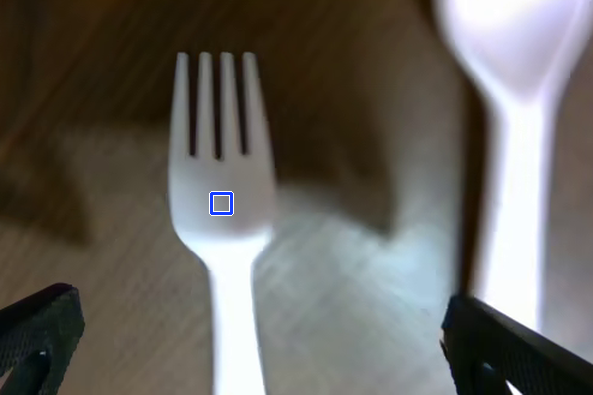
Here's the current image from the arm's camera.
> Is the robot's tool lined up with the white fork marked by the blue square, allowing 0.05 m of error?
Yep
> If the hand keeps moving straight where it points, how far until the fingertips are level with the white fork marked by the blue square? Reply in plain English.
Close to 0.012 m.
